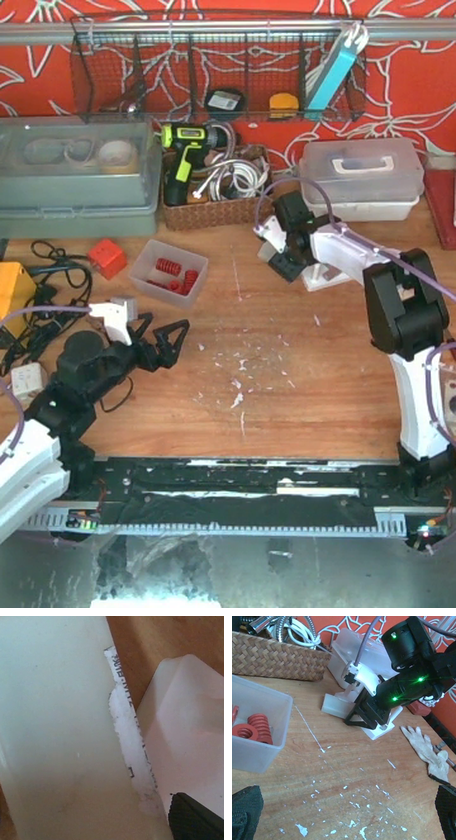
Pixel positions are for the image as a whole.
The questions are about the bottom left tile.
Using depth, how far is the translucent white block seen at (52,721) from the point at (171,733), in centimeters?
5.3 centimeters
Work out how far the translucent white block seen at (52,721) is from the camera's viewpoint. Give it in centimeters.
7.5 centimeters
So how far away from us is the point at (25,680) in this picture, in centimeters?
7.3 centimeters
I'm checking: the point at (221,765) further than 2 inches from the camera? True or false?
True
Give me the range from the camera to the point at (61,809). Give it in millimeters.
76 millimeters
